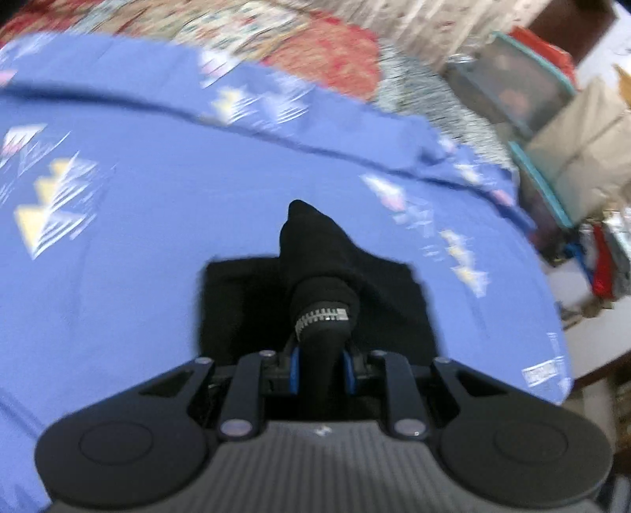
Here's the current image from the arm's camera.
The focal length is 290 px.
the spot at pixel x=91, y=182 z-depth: 23.8 centimetres
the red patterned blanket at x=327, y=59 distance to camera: 49.5 centimetres
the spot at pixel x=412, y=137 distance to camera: 53.5 centimetres
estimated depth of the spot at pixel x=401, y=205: 47.4 centimetres
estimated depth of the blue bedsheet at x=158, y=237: 25.3 centimetres
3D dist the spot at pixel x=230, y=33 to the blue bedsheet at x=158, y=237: 43.2 centimetres
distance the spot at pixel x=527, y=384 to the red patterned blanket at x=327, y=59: 72.0 centimetres
